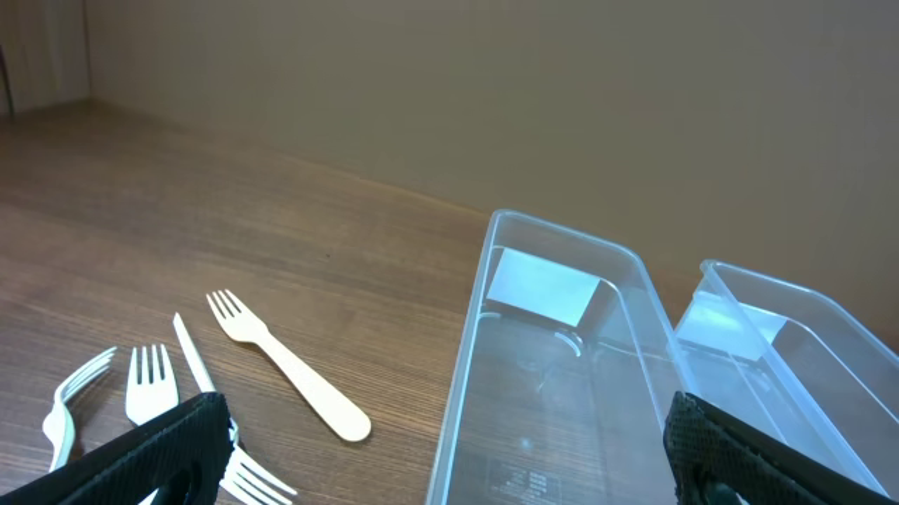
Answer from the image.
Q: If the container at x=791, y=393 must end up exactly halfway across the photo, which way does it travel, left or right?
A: left
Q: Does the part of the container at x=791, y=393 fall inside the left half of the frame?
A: no
